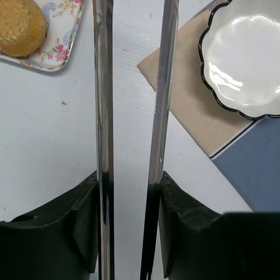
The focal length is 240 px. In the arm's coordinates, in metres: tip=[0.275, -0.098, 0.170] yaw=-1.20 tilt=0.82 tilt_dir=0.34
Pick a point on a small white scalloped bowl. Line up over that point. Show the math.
Small white scalloped bowl: pixel (266, 55)
Going straight down, the gripper lands at: (133, 153)
Error right in the image ≈ 0.159 m
Error up in the image ≈ 0.120 m
Image right, in the arm's axes = (cos(yaw), sin(yaw)) = (cos(-1.20), sin(-1.20)) = (0.362, -0.932)
Image up, in the arm's axes = (-sin(yaw), cos(yaw)) = (0.932, 0.362)
Move = error right * image right + error up * image up = 0.159 * (0.362, -0.932) + 0.120 * (0.932, 0.362) = (0.169, -0.105) m
Target = tip + move = (0.275, -0.098) + (0.169, -0.105) = (0.444, -0.203) m
Distance to move = sqrt(0.169^2 + (-0.105)^2) = 0.199 m
Lined up before the move (within 0.02 m)? 0.199 >= 0.02, so no
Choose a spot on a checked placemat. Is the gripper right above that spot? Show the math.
Checked placemat: pixel (254, 158)
Going straight down, the gripper lands at: (133, 153)
Error right in the image ≈ 0.154 m
Error up in the image ≈ -0.005 m
Image right, in the arm's axes = (cos(yaw), sin(yaw)) = (cos(-1.20), sin(-1.20)) = (0.362, -0.932)
Image up, in the arm's axes = (-sin(yaw), cos(yaw)) = (0.932, 0.362)
Move = error right * image right + error up * image up = 0.154 * (0.362, -0.932) + (-0.005) * (0.932, 0.362) = (0.051, -0.145) m
Target = tip + move = (0.275, -0.098) + (0.051, -0.145) = (0.326, -0.243) m
Distance to move = sqrt(0.051^2 + (-0.145)^2) = 0.154 m
Lined up (within 0.02 m)? 0.154 >= 0.02, so no
